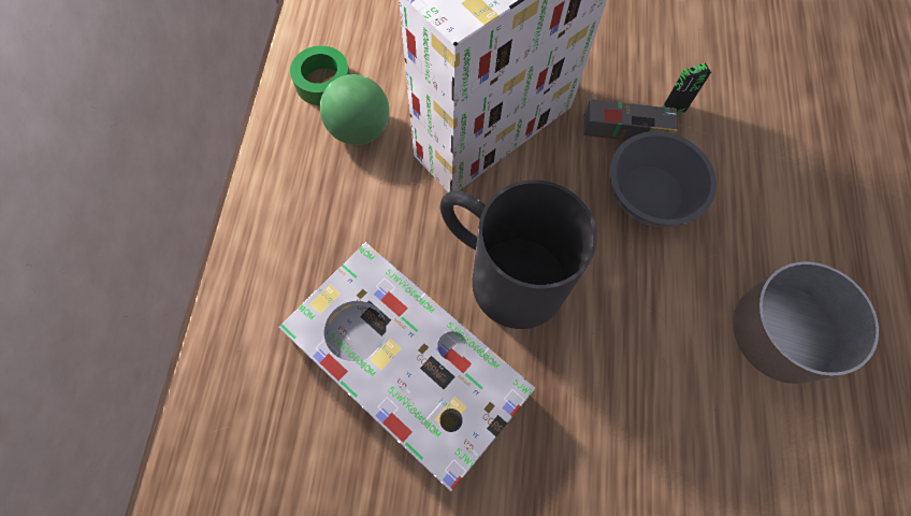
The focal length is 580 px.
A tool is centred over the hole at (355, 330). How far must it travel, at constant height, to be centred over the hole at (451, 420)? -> 0.091 m.
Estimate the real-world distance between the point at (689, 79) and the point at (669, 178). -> 0.081 m.
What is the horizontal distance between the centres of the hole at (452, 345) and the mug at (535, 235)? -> 0.078 m.
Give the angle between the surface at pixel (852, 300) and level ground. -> 89°.
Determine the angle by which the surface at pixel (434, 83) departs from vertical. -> 0°.
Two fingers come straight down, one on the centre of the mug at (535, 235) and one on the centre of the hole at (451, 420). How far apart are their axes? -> 0.120 m.
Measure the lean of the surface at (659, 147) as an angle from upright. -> 24°.
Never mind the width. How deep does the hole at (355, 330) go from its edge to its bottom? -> 0.012 m.
